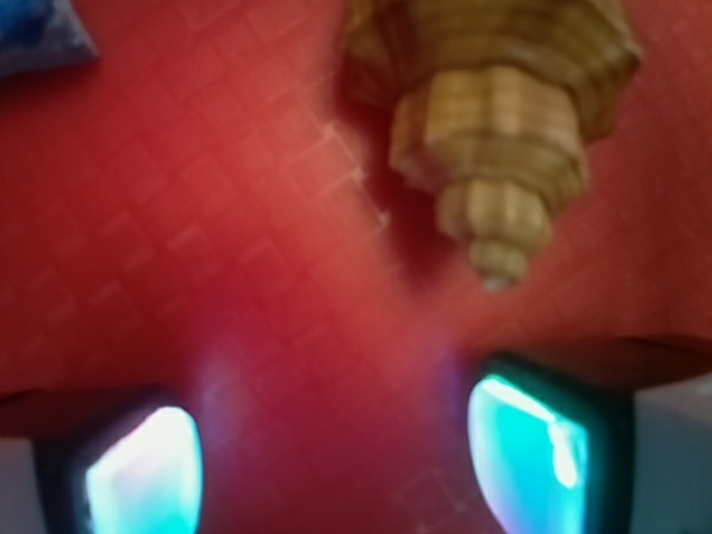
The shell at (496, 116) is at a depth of 1.4 inches.
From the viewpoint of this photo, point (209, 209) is 2.3 inches away.
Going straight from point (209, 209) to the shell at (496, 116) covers 1.7 inches.
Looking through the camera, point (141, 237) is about 2.3 inches away.
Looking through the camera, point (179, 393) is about 2.4 inches away.
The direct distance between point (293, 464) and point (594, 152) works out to 2.8 inches.
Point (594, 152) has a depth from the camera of 2.5 inches.
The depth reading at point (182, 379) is 2.3 inches.
